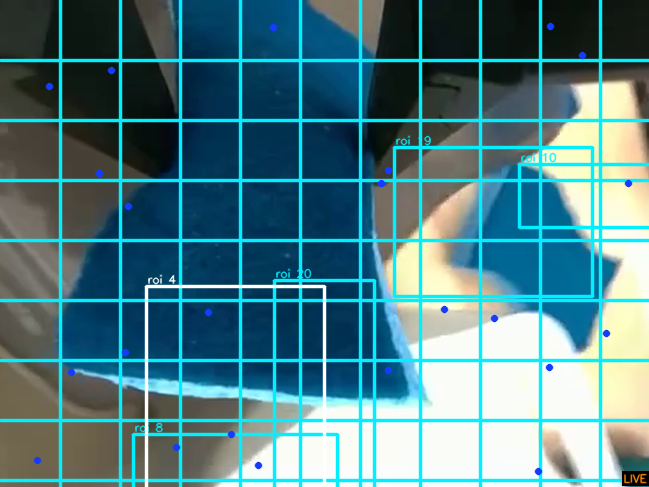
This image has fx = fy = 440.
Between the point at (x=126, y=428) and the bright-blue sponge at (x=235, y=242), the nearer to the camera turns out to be the bright-blue sponge at (x=235, y=242).
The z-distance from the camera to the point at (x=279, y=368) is 7.1cm.
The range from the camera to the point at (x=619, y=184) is 28.8cm.
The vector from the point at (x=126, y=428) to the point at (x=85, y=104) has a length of 13.0cm.
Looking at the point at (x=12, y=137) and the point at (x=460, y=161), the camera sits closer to the point at (x=12, y=137).
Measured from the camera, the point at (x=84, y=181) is 14.7cm away.
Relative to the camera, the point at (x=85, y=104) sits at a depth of 6.8cm.
